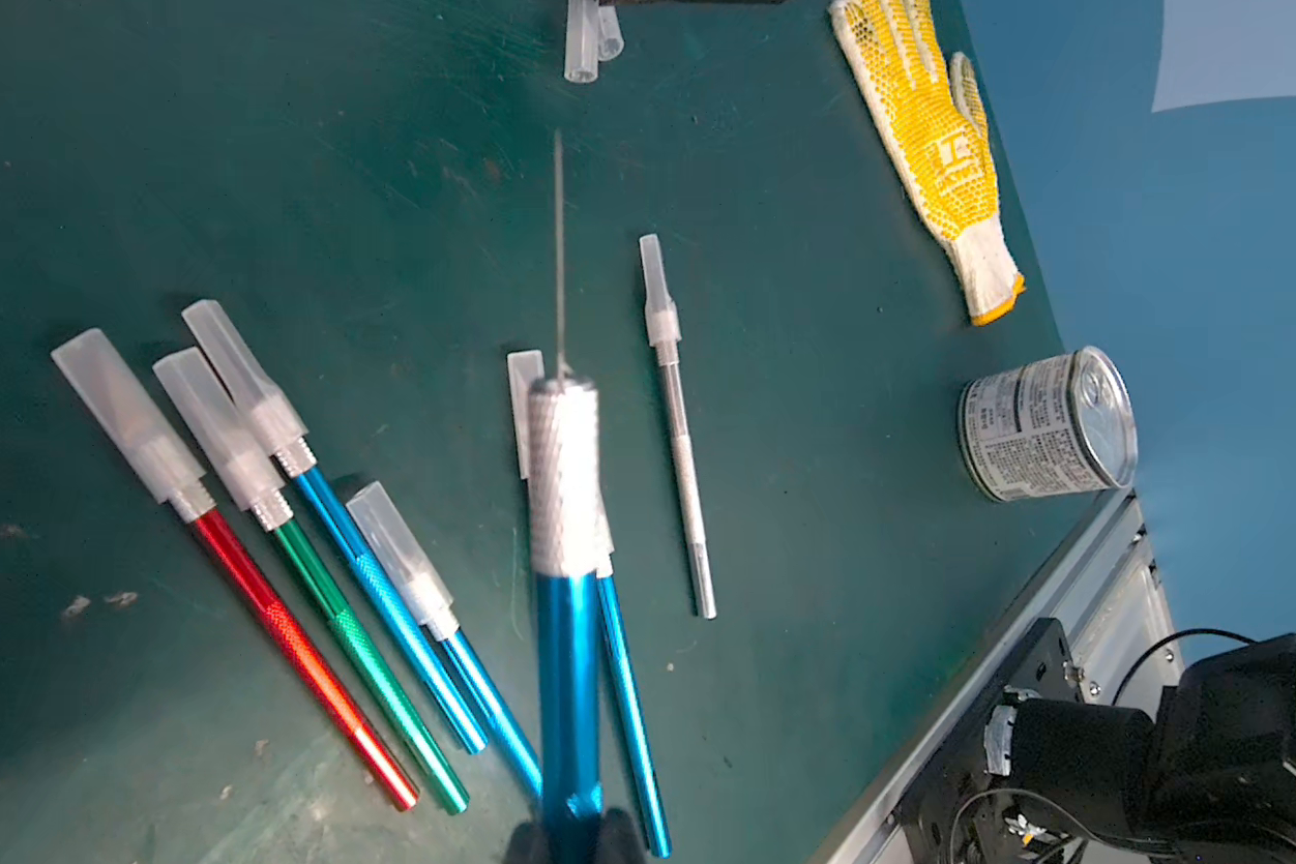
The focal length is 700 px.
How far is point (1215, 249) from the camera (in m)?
0.462
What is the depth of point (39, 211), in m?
0.165
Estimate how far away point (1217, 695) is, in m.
0.293
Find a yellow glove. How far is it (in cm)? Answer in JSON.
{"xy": [926, 109], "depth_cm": 41.5}
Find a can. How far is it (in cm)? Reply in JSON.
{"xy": [1044, 419], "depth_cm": 37.3}
